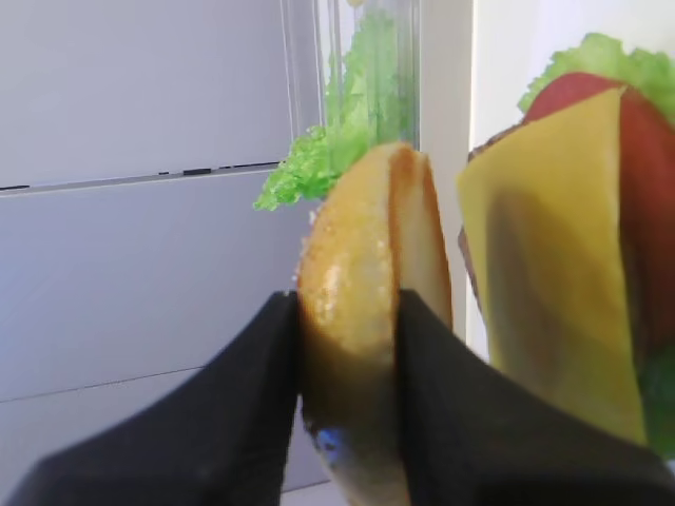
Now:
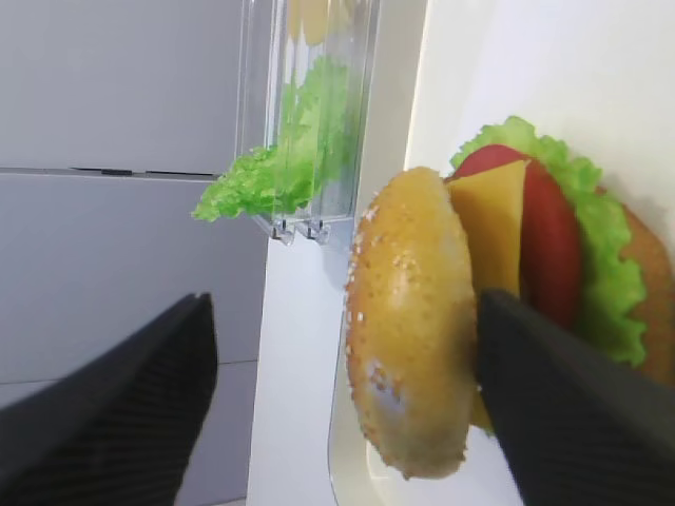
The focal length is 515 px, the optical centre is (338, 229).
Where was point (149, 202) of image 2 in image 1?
[230, 197]
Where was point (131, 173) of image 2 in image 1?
[209, 171]
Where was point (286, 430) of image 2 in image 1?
hidden
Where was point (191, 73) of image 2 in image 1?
[252, 62]
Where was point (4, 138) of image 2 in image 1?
[91, 153]
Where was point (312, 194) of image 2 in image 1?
hidden
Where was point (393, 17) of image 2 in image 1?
out of view
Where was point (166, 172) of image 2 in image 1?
[241, 165]
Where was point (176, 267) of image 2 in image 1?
[264, 257]
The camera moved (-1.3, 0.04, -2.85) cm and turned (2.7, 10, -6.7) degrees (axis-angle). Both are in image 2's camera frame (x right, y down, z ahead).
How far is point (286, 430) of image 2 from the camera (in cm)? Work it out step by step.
Match in image 1: hidden, so can't triangulate
Estimated depth: about 54.6 cm
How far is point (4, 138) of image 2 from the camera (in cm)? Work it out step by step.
Match in image 1: (91, 153)
Lens distortion: small
Without the rotation = (91, 153) rotated by (-2.7, -10, 6.7) degrees = (-18, 134)
Parallax in x = -18 - 4 = -22 px
Pixels from centre = -18 - 338 = -356 px
Depth = (focal length * move right - pixels from centre * move ahead) / parallax = (515 * (-1.3) - (-356) * (-2.85)) / (-22) = (-669.5 - 1014.6) / (-22) = -1684.1 / (-22) = 76.5 cm
